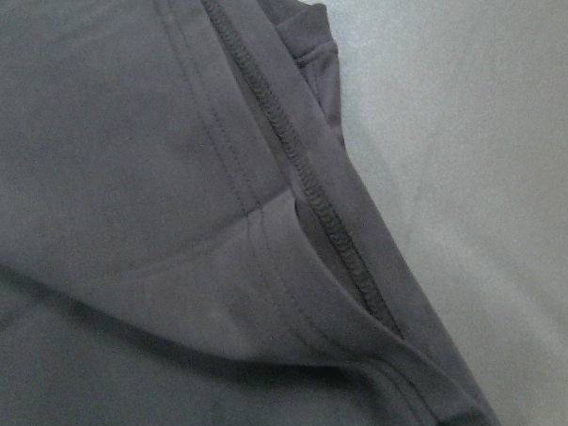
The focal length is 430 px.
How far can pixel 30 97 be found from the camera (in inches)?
7.79

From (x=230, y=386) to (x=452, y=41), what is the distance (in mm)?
160

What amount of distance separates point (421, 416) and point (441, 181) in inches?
3.24

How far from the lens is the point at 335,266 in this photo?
0.511ft

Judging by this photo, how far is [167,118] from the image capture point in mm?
184

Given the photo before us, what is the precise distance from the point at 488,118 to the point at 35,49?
0.203 metres

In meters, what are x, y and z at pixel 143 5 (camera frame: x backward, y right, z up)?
(-0.199, -0.065, 0.095)

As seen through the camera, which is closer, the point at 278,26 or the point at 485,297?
the point at 485,297

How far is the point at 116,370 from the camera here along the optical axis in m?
0.165

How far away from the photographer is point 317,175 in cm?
16.4

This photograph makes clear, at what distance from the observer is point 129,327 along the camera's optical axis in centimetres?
16.8

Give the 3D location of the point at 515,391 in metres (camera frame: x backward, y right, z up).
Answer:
(-0.145, 0.078, -0.060)

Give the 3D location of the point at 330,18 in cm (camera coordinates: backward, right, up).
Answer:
(-18.6, 2.0, 8.4)

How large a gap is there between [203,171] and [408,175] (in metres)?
0.081

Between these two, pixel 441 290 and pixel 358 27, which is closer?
pixel 441 290

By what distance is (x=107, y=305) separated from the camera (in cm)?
16.7

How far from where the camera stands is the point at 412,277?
0.149 metres

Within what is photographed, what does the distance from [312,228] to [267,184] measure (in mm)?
25

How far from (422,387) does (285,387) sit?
47 mm

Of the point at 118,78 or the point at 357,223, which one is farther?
the point at 118,78

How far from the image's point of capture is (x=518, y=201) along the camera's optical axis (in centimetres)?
15.8
